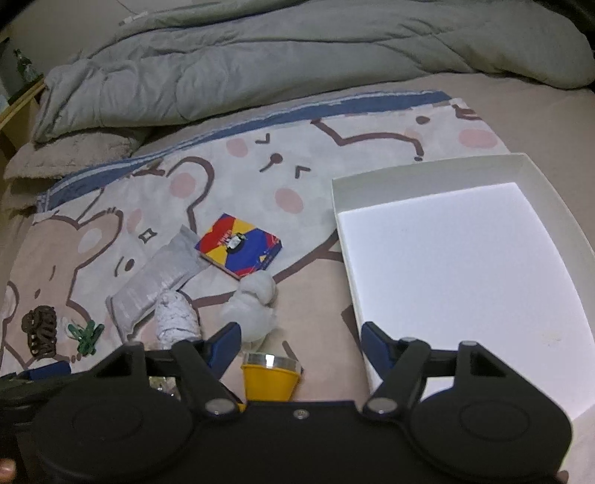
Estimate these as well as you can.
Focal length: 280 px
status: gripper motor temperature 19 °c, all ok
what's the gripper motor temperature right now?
19 °c
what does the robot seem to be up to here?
it looks like it's picking up small things from the bed, maybe to put them in the open box.
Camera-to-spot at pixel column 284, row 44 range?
about 18.6 in
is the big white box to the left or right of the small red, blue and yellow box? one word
right
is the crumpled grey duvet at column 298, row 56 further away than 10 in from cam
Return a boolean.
true
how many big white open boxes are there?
just one
